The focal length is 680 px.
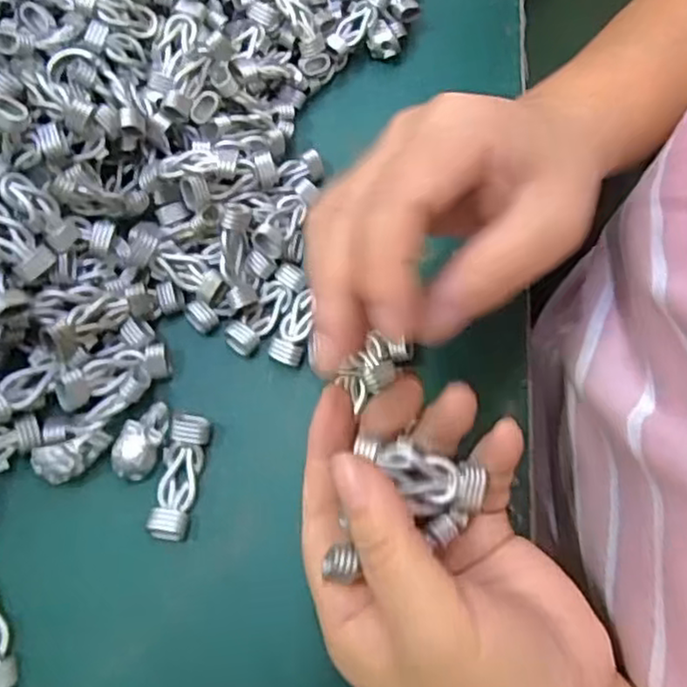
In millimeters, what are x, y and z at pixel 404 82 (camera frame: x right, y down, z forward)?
(34, -146, 354)

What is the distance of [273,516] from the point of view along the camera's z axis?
0.991 feet

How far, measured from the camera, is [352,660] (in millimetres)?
234

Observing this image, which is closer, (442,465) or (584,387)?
(442,465)

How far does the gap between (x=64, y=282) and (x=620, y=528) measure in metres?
0.237

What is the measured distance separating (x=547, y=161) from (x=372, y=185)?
0.059m

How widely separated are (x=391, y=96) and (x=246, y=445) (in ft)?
0.634

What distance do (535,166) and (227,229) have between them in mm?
140

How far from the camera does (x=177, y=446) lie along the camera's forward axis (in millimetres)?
297

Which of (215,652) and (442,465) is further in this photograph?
(215,652)

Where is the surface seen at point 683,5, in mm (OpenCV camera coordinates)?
(152, -151, 273)

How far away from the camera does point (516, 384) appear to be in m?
0.312

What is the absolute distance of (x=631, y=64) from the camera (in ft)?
0.843

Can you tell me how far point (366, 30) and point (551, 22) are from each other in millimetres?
1135

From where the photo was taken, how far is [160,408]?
30.1cm

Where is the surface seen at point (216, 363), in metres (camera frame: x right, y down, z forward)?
(-0.055, 0.004, 0.312)

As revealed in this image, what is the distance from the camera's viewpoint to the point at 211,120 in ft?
1.000

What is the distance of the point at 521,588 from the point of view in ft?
0.811

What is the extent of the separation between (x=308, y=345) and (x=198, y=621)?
11.1 cm

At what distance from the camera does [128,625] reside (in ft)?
0.939
